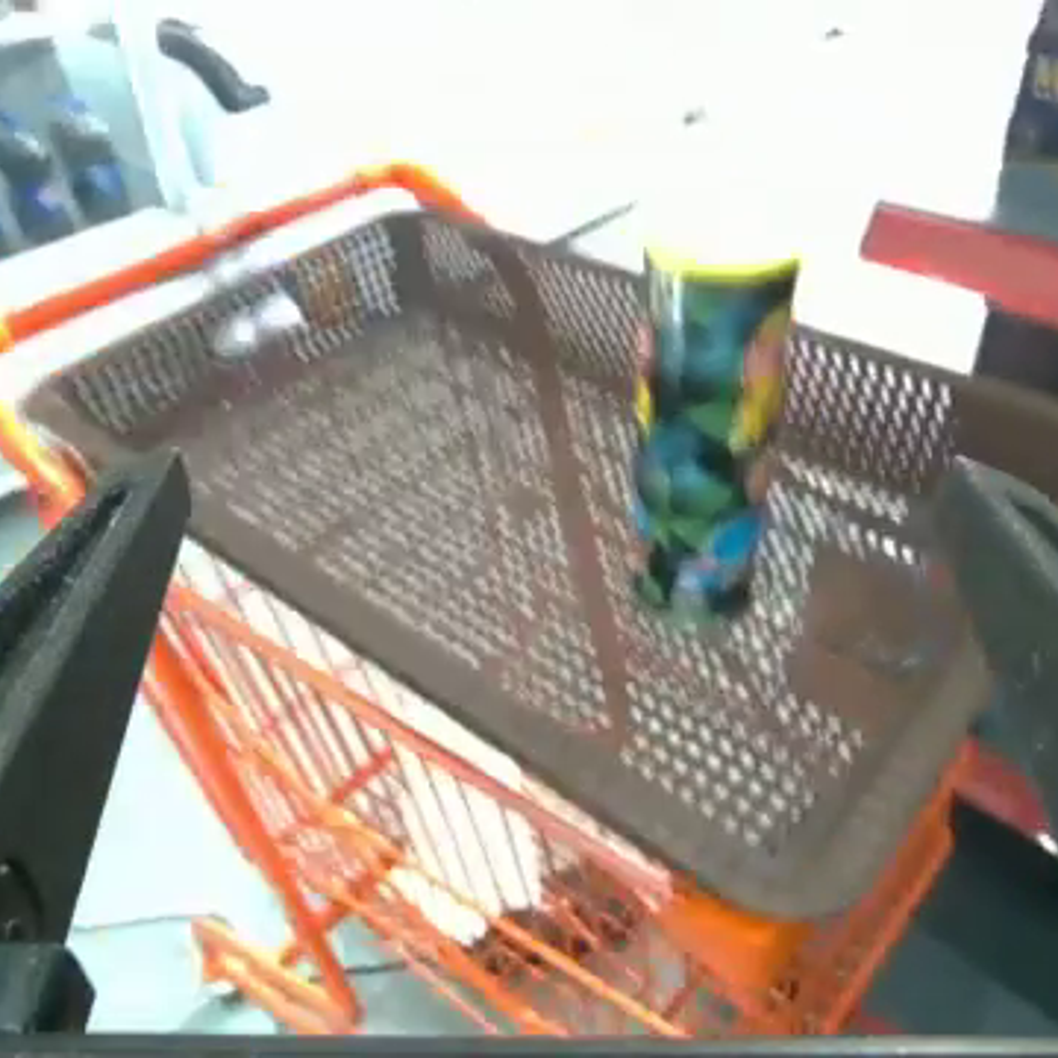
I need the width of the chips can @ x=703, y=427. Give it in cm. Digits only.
5.6
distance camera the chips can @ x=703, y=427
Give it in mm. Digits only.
431
